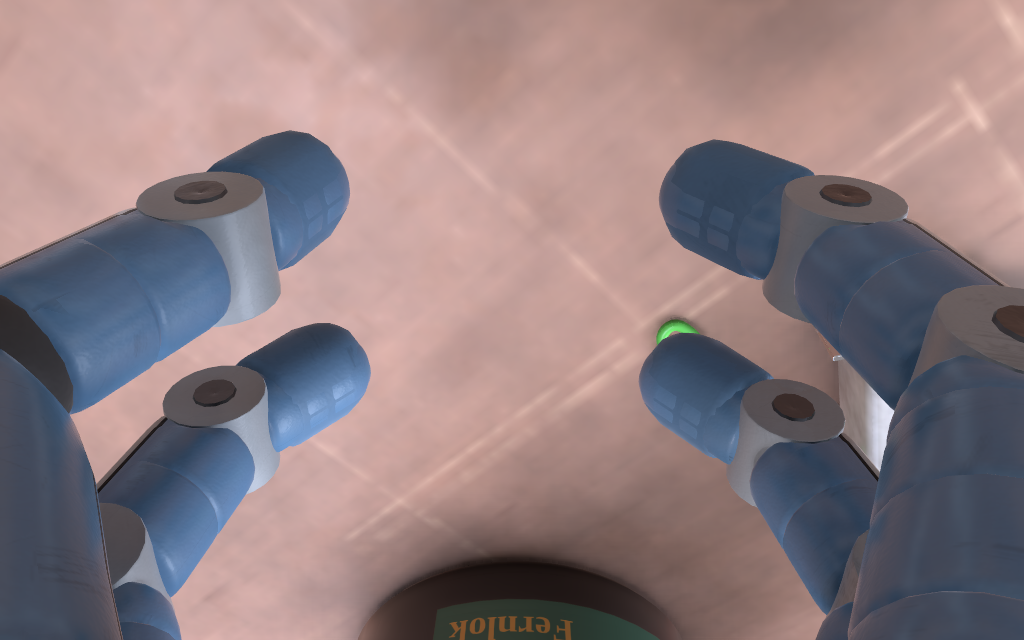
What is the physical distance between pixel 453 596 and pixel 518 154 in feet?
0.592

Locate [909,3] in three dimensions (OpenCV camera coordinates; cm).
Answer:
(10.2, -8.2, 19.8)

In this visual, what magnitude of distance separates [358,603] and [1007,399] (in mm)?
314

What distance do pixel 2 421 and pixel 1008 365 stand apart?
0.289ft

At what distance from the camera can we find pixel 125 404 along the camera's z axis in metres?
0.276

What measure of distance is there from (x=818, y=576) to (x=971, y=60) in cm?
16.6

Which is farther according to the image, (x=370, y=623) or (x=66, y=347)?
(x=370, y=623)

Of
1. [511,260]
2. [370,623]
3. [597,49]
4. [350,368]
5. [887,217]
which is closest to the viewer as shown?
[887,217]

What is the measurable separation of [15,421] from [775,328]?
22.9 cm

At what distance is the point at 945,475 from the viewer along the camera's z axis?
0.061m

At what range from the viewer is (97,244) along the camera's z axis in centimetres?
8.9

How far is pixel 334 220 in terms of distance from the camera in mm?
122

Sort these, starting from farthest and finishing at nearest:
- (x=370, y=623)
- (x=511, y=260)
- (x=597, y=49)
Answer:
(x=370, y=623)
(x=511, y=260)
(x=597, y=49)

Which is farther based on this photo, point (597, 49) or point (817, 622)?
point (817, 622)

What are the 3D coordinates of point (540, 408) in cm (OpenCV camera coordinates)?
(1.0, 3.2, 27.3)

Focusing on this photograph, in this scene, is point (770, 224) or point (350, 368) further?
point (350, 368)

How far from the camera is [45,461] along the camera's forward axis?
62 mm

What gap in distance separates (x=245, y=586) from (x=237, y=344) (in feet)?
0.424

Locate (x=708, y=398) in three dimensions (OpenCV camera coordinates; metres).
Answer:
(0.033, 0.013, 0.130)

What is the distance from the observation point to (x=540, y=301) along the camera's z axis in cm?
24.9

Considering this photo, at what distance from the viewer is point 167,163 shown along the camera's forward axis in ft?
0.740

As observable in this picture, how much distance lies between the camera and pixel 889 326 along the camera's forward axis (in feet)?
0.280

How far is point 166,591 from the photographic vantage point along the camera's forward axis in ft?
0.347
